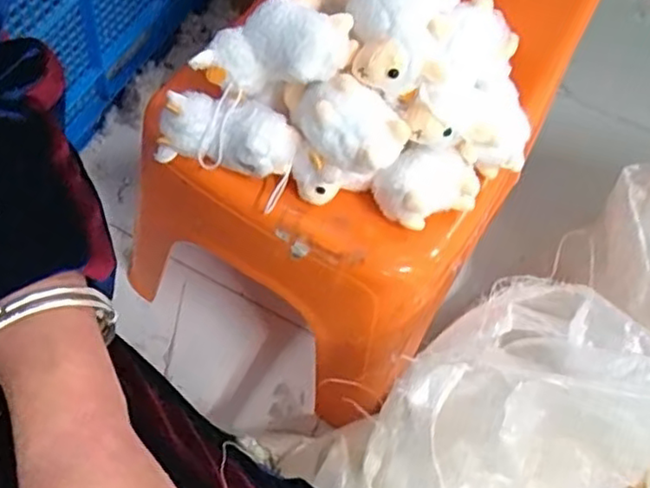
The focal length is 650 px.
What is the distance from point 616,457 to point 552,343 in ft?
0.389

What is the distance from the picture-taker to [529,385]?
58.3 cm

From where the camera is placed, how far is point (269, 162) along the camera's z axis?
529mm

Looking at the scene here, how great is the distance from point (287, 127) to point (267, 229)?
0.305 ft

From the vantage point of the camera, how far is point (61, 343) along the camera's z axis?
265 millimetres

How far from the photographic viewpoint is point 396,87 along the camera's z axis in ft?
1.695

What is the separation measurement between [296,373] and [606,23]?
0.911 m

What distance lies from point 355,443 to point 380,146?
265 millimetres

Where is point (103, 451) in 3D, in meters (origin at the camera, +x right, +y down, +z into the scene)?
(-0.087, 0.081, 0.251)

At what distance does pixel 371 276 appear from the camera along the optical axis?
571 millimetres

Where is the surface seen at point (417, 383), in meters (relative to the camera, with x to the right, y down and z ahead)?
(0.074, 0.114, 0.564)

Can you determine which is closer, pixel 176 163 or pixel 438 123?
pixel 438 123

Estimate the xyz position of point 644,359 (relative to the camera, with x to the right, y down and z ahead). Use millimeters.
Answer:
(258, 93, 588)

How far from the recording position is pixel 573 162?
1129 mm

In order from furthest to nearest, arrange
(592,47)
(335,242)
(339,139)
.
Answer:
1. (592,47)
2. (335,242)
3. (339,139)

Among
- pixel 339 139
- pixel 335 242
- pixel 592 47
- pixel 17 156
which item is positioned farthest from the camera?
pixel 592 47

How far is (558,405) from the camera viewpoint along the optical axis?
592mm

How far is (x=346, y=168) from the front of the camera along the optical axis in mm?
536

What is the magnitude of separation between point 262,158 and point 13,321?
0.289 m

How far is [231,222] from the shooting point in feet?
1.971

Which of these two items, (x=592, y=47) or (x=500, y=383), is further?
(x=592, y=47)

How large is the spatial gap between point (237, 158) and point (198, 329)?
1.230 feet
